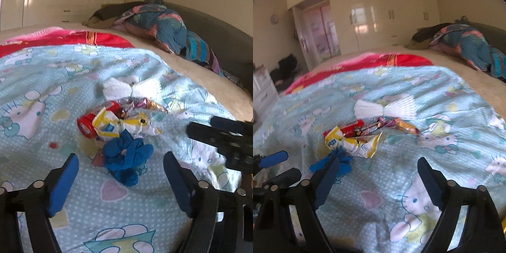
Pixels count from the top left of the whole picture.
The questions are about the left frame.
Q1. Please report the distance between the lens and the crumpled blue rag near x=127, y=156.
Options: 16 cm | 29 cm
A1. 16 cm

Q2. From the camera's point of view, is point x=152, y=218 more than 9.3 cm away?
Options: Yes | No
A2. Yes

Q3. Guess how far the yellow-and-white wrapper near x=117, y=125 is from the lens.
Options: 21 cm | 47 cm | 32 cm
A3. 21 cm

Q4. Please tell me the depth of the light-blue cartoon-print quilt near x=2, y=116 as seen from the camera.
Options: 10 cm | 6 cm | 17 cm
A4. 17 cm

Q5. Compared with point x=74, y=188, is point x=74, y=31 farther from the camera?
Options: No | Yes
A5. Yes

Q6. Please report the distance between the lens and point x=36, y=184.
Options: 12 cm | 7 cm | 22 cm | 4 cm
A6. 7 cm

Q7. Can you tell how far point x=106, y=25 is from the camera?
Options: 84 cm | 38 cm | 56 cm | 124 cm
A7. 124 cm

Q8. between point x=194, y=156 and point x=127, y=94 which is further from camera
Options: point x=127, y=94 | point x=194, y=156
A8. point x=127, y=94

